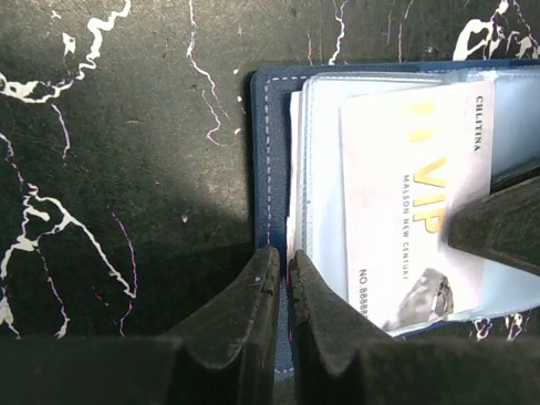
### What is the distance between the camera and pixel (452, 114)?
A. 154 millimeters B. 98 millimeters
A. 154 millimeters

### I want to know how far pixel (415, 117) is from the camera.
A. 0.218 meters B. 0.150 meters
B. 0.150 meters

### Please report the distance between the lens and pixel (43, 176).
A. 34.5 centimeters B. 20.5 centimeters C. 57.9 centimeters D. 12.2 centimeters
D. 12.2 centimeters

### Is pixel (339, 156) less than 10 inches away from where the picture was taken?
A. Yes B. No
A. Yes

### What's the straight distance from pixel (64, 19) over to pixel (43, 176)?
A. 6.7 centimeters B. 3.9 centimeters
B. 3.9 centimeters

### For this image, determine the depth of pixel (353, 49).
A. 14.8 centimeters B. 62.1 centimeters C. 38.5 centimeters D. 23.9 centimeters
A. 14.8 centimeters

